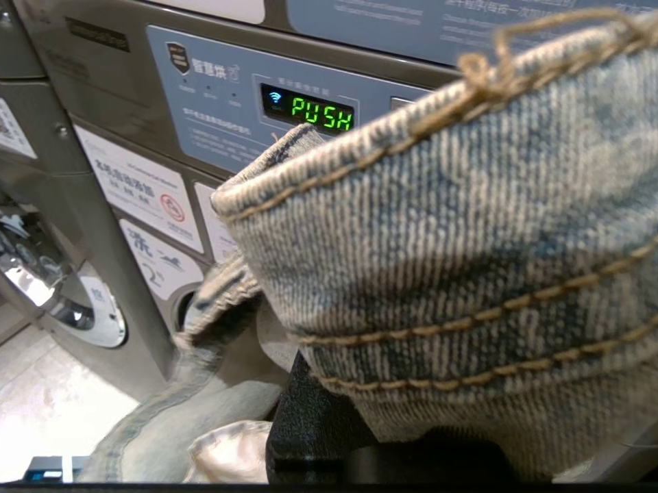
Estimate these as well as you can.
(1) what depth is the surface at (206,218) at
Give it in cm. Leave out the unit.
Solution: 43.7
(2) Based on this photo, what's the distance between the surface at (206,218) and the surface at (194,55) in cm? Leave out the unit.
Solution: 17.0
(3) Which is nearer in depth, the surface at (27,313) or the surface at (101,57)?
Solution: surface at (101,57)
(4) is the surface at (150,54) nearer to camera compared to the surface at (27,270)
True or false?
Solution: true
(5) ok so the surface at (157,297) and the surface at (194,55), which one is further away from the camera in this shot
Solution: surface at (157,297)
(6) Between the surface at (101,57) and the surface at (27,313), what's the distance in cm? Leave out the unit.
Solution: 135.8
